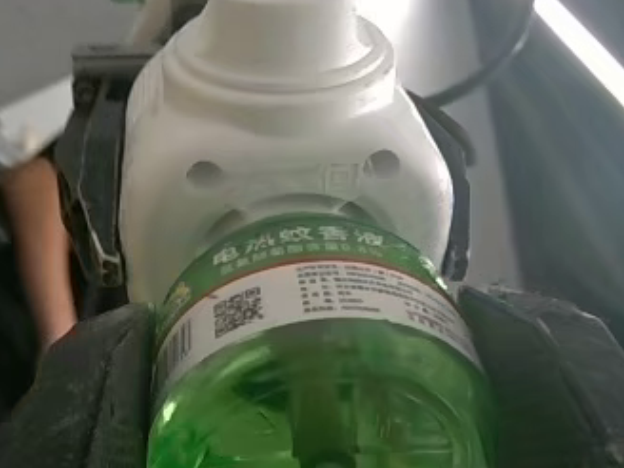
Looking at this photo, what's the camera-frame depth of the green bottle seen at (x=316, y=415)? approximately 8 cm
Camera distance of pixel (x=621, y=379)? approximately 7 cm
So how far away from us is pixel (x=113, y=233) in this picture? approximately 13 cm
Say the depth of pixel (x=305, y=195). approximately 11 cm
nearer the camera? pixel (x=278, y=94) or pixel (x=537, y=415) pixel (x=537, y=415)
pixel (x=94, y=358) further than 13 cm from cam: no
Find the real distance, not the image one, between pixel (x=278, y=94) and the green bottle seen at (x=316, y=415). approximately 5 cm
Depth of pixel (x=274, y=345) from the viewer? approximately 8 cm
